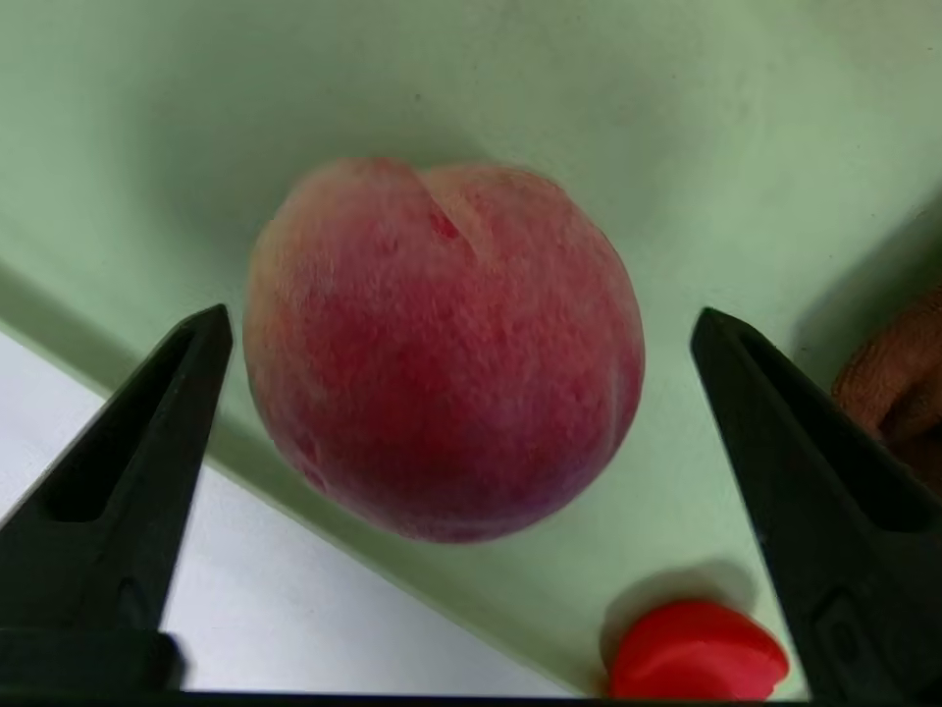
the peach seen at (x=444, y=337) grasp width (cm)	6.2
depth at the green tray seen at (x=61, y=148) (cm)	13.9
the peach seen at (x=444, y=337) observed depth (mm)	81
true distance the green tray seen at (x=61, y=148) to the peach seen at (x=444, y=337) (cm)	10.8
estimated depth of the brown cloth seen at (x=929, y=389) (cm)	13.8
